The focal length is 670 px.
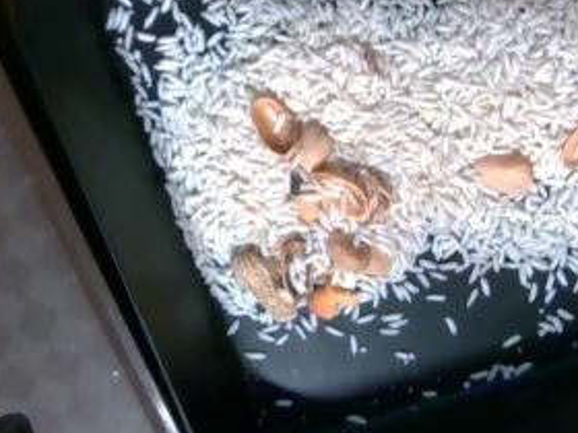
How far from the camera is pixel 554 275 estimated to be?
21.3 cm

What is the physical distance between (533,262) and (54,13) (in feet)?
0.550

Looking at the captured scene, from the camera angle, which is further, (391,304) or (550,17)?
(391,304)

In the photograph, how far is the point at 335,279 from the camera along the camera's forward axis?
0.708 feet

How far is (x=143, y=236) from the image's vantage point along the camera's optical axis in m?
0.214

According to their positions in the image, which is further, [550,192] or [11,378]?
[11,378]

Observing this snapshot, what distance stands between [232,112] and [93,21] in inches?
2.00

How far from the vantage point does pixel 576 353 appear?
21.9 centimetres

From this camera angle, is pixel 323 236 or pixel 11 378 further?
pixel 11 378

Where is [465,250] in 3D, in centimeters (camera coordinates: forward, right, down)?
(21.3, 5.6, 1.1)

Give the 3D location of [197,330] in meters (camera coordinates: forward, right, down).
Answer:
(0.221, -0.030, 0.038)

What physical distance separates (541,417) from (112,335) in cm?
14.3

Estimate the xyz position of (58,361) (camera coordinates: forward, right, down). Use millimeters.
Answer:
(232, -79, 50)

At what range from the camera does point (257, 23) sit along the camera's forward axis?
0.665 ft

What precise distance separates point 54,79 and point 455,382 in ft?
0.530

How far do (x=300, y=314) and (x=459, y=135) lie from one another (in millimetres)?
77

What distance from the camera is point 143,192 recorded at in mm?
215

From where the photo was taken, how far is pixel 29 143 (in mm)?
215

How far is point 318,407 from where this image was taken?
22.9 cm

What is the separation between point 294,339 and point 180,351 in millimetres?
38

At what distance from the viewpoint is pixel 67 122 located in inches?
8.16
